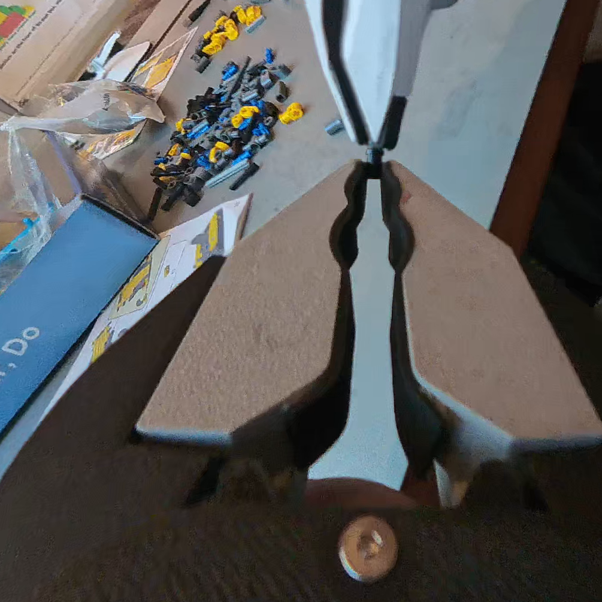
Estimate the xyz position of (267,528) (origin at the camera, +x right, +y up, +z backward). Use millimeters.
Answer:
(-3, -23, -58)

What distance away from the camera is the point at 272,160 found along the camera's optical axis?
0.298 meters

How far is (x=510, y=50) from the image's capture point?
197 millimetres

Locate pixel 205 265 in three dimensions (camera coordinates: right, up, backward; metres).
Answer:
(-0.018, 0.008, -0.097)

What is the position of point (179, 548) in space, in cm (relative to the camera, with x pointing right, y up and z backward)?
(-1.2, -2.4, -5.8)

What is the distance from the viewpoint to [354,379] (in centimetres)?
18.7

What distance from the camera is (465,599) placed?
5.0 cm

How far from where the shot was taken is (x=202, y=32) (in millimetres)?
536

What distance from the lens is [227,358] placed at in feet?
0.263

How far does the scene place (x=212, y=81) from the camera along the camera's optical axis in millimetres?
437

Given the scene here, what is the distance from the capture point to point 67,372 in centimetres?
34.9

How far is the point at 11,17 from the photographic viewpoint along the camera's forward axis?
22.14 inches
